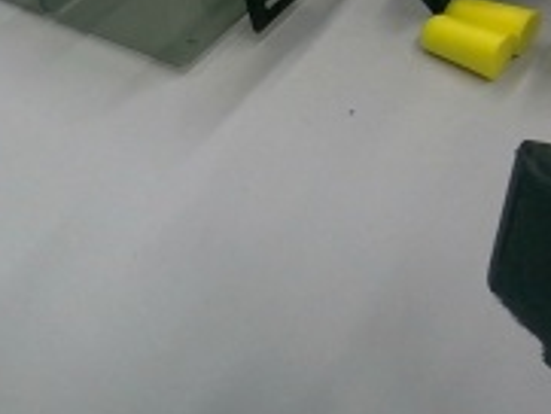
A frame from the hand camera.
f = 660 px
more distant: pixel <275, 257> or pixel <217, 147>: pixel <217, 147>
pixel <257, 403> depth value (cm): 13.5
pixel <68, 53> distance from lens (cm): 21.4
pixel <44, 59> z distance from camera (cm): 21.2
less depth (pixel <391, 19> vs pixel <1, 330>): pixel <1, 330>
